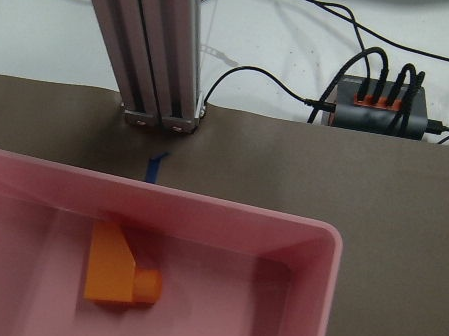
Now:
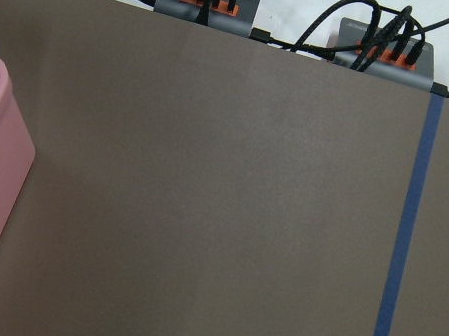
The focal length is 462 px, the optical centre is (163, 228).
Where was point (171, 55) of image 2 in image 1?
[391, 171]
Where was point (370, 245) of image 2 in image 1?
out of view
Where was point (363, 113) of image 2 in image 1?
out of view
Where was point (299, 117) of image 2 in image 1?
out of view
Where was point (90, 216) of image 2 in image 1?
[351, 322]
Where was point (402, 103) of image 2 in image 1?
out of view
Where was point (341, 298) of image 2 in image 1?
out of view
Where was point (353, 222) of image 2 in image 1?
out of view
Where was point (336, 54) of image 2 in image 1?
out of view
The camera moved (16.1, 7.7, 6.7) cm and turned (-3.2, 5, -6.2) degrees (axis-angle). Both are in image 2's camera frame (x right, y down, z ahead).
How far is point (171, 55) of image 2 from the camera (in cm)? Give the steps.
Match in image 1: (391, 171)
Lens distortion: small
Without the rotation = (391, 171) rotated by (3.2, -5, 6.2) degrees = (350, 169)
Shift in x = 350 - 171 = 179 px
Pixels from centre = 350 - 163 = 187 px
Depth = (focal length * move right - pixels from centre * move ahead) / shift = (462 * 16.1 - 187 * 6.7) / 179 = (7438.2 - 1252.9) / 179 = 6185.3 / 179 = 34.6 cm
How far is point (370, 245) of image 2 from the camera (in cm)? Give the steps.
Match in image 1: out of view, so can't triangulate
Estimated depth ≈ 32.2 cm
